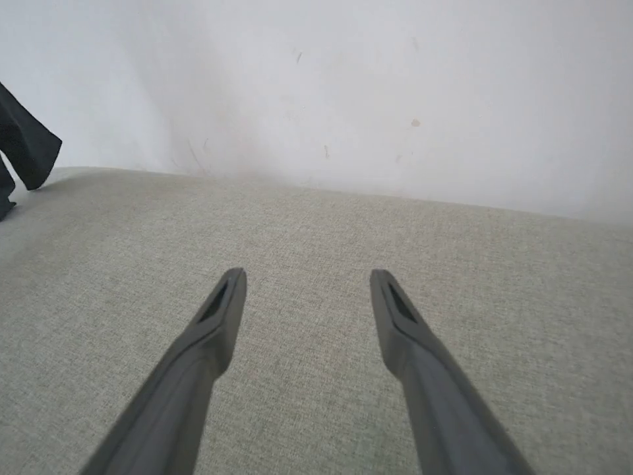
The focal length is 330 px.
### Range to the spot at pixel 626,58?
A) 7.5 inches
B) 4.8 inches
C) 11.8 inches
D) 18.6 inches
C)

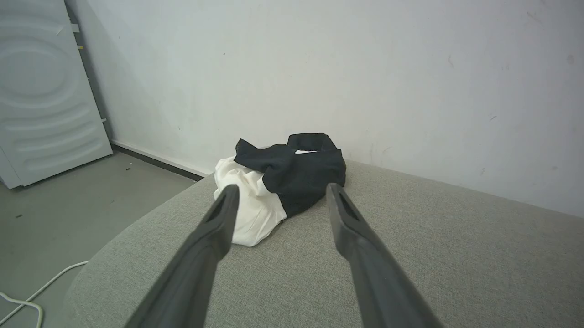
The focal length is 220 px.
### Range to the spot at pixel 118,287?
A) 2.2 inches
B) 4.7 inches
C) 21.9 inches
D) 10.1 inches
D)

